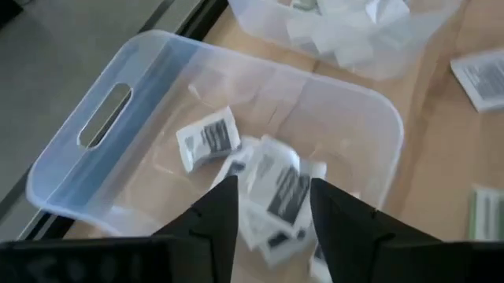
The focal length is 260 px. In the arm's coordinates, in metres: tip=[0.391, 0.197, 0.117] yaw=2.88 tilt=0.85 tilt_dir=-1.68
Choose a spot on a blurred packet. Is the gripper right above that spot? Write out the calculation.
Blurred packet: pixel (283, 185)
Where the gripper would land: (286, 218)
Error right in the picture ~ -0.001 m
Error up in the picture ~ 0.022 m
Picture right, in the arm's axes = (cos(yaw), sin(yaw)) = (cos(2.88), sin(2.88)) = (-0.966, 0.259)
Picture up, in the arm's axes = (-sin(yaw), cos(yaw)) = (-0.259, -0.966)
Move = error right * picture right + error up * picture up = -0.001 * (-0.966, 0.259) + 0.022 * (-0.259, -0.966) = (-0.005, -0.022) m
Goal = tip + move = (0.391, 0.197) + (-0.005, -0.022) = (0.386, 0.175) m
Length of the move = sqrt((-0.005)**2 + (-0.022)**2) = 0.023 m
Lined up (within 0.02 m)? 0.023 >= 0.02, so no
